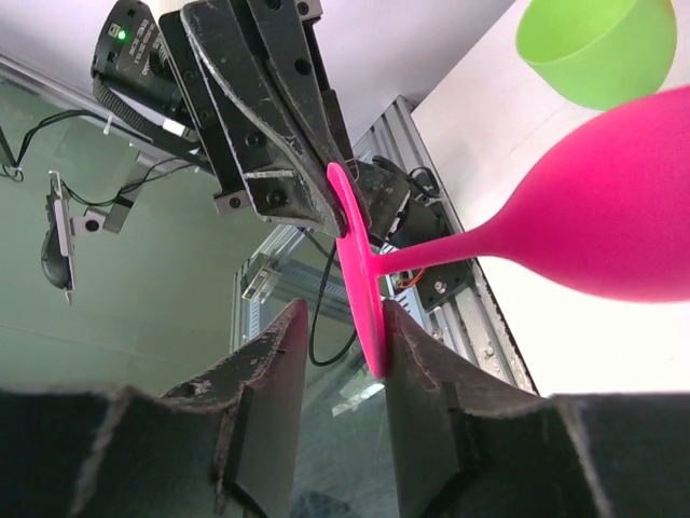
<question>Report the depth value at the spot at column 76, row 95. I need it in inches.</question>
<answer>24.7 inches</answer>
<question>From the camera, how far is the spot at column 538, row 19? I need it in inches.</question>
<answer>11.7 inches</answer>
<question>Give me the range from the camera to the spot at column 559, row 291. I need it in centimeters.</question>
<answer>38.1 centimeters</answer>
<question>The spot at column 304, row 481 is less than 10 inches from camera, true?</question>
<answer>no</answer>
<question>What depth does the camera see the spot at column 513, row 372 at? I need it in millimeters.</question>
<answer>387 millimeters</answer>
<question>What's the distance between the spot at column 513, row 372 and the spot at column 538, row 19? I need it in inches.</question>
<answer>11.4 inches</answer>
